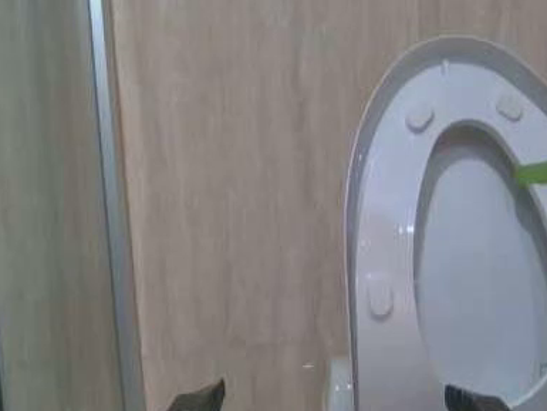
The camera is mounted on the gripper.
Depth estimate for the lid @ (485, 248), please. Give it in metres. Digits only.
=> 0.644
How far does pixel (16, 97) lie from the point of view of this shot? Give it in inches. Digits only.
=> 37.3
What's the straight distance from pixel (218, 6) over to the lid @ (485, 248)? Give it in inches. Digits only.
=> 24.8
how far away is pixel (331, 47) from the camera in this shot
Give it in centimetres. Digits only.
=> 94.3
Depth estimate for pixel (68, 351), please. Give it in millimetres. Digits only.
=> 875
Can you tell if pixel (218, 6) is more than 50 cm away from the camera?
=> Yep
